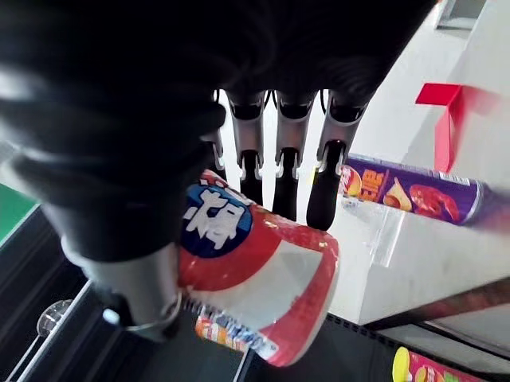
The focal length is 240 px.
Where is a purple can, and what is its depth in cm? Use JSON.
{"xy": [449, 198], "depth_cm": 29.4}
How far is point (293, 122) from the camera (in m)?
0.13
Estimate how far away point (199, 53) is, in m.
0.05
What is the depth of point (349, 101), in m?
0.10
